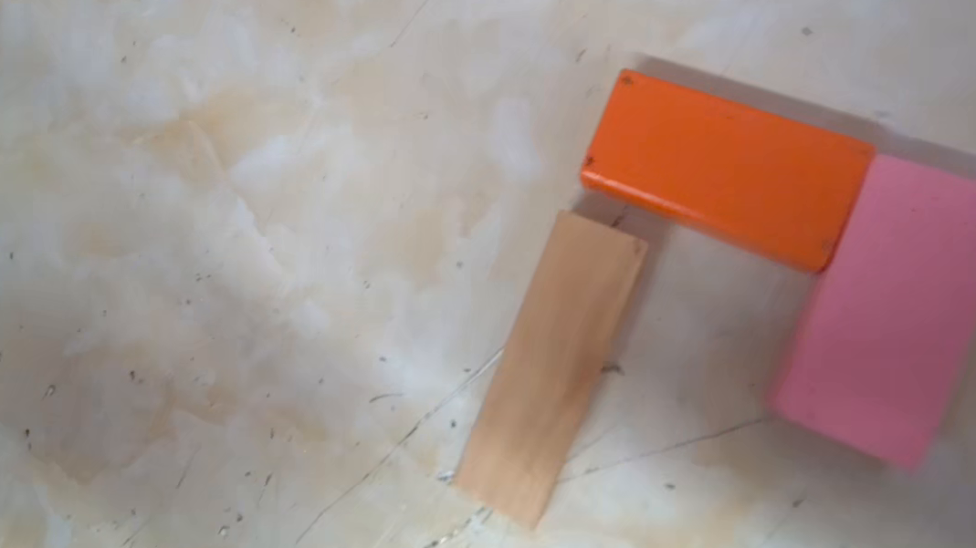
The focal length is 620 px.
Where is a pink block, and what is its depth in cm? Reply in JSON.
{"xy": [897, 305], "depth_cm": 13.3}
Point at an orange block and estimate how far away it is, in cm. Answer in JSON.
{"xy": [756, 176], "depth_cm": 14.6}
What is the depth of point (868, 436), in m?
0.13
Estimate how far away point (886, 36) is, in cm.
15.3
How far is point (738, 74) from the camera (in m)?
0.16
